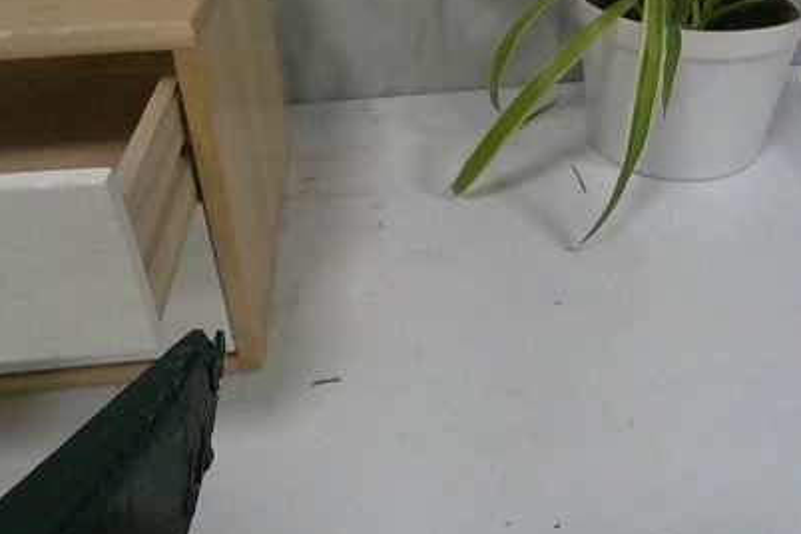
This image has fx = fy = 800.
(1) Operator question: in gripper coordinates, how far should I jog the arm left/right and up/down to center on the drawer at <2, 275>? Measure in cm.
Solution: Left by 16.2 cm and down by 10.4 cm
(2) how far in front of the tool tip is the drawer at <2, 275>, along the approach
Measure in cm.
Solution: 14.0 cm
